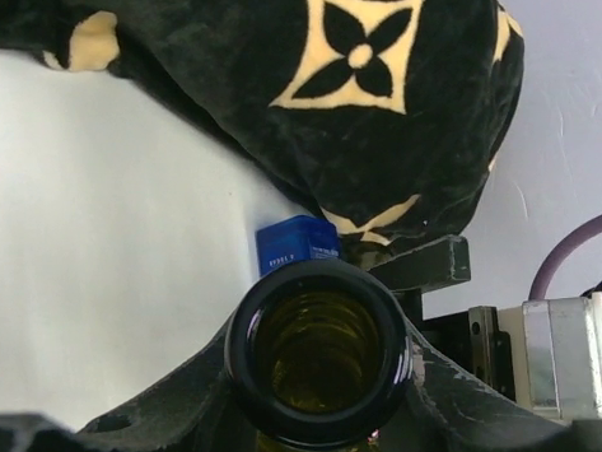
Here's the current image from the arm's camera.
[request] i need the depth for the wine bottle located at (x=320, y=344)
A rough figure will do. Say it as you would aloud.
[reply] one hundred thirteen millimetres
[request] between pixel (x=71, y=327) and pixel (x=513, y=73) which is further from camera
[reply] pixel (x=513, y=73)
[request] If I drew a straight line from the wine bottle located at (x=320, y=344) to pixel (x=495, y=21), how long would it be? A rough figure will do. Say it as you would aloud.
[reply] five hundred forty-one millimetres
[request] How far away does pixel (x=164, y=369) sit from the point where this was shot? A rough figure will do. Say it as you would aloud.
[reply] four hundred eight millimetres
[request] What's the distance from my viewpoint to pixel (x=117, y=372)? A rough figure will do. Say it as you would aloud.
[reply] three hundred seventy-seven millimetres
